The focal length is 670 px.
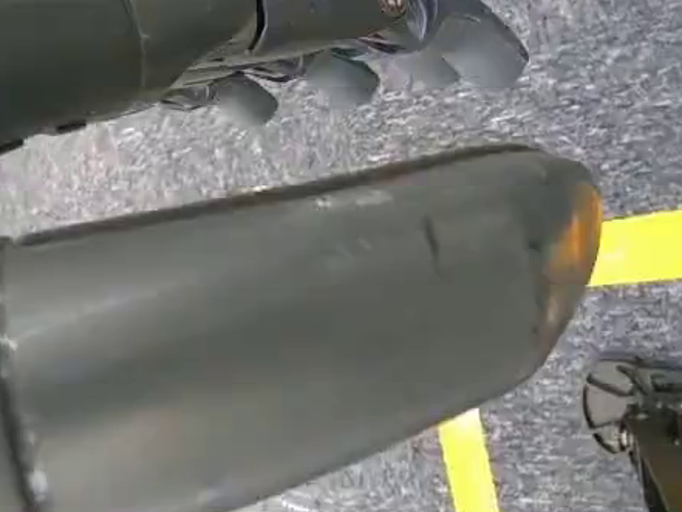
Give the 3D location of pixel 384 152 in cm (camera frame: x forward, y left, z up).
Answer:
(72.7, -4.8, 11.3)

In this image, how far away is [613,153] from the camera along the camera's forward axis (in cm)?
58.0

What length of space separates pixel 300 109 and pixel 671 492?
557 mm

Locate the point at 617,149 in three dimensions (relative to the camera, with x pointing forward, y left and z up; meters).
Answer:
(0.576, -0.243, 0.094)

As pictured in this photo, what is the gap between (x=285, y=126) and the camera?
31.90 inches

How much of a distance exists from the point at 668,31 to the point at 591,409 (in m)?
0.345

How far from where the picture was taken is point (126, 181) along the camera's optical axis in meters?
1.030

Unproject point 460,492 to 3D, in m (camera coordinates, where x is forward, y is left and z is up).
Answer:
(0.770, -0.138, -0.274)

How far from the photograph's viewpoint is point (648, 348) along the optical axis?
1.951 feet

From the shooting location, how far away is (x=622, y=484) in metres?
0.645

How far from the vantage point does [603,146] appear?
0.582 meters

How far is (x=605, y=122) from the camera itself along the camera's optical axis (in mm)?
577

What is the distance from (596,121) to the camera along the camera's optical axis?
583mm

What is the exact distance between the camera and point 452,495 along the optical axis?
0.778 m

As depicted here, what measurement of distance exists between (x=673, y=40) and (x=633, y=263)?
191 millimetres

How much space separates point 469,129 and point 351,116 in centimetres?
14.7
